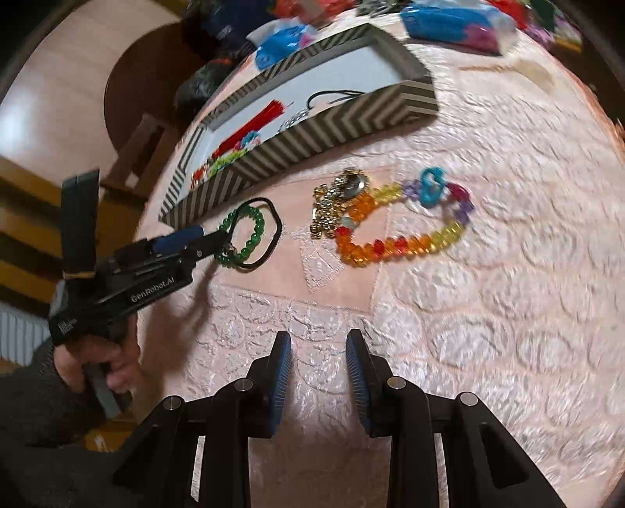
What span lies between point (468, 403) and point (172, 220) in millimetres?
327

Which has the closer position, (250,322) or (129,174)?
(250,322)

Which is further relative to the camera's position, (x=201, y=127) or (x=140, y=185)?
(x=140, y=185)

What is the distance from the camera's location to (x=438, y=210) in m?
0.119

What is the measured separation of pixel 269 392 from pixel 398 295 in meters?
0.079

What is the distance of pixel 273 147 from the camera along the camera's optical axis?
0.173 m

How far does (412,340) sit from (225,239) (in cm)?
17.6

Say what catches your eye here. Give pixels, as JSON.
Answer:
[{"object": "multicoloured bracelet", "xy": [402, 242]}]

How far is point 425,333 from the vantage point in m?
0.106

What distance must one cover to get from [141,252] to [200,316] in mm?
91

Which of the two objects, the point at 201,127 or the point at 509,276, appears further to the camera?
the point at 201,127

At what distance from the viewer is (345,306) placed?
0.437 ft

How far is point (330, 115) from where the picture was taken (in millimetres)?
145

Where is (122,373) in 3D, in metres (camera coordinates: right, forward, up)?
(-0.172, 0.152, -0.087)

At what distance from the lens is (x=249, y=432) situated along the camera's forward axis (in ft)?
0.207

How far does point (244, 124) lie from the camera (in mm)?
288

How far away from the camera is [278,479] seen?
0.117 metres

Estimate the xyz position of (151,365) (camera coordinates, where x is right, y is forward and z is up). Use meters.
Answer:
(-0.207, 0.239, -0.112)
